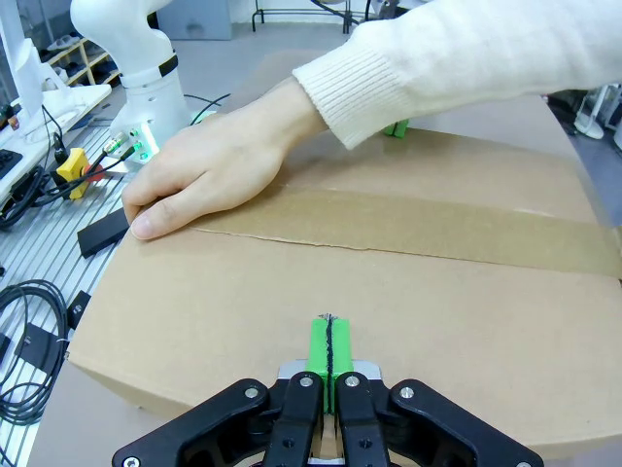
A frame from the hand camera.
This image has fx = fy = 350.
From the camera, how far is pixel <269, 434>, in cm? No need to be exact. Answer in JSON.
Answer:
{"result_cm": 10}
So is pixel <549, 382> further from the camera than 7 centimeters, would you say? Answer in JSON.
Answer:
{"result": true}
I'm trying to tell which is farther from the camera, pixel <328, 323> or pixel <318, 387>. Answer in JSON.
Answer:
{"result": "pixel <328, 323>"}
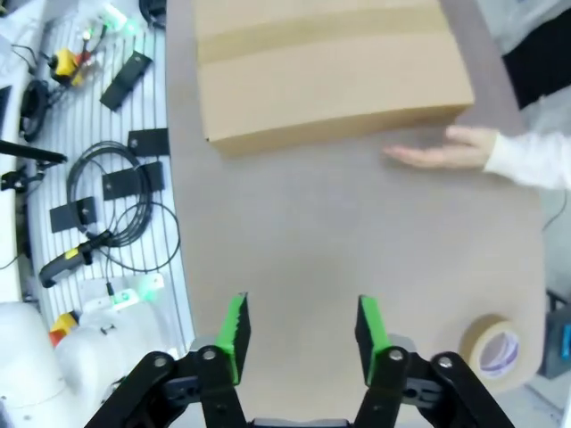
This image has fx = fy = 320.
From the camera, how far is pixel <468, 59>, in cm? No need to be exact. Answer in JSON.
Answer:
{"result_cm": 44}
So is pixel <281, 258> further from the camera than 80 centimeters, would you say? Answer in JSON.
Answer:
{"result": false}
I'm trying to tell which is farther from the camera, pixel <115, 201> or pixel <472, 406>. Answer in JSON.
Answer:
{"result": "pixel <115, 201>"}
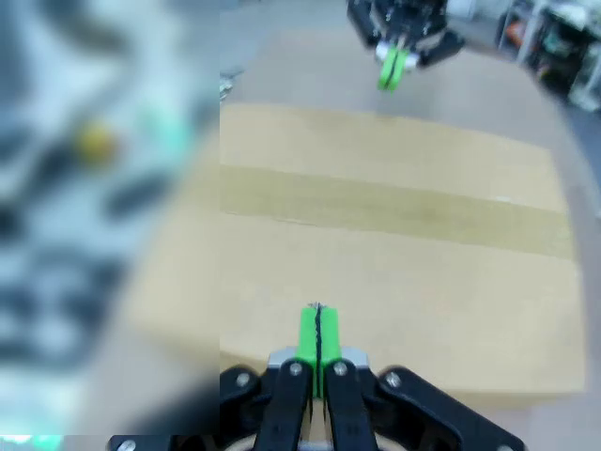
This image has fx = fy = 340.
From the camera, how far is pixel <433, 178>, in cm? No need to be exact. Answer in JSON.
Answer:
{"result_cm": 27}
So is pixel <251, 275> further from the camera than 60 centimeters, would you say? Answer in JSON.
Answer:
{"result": false}
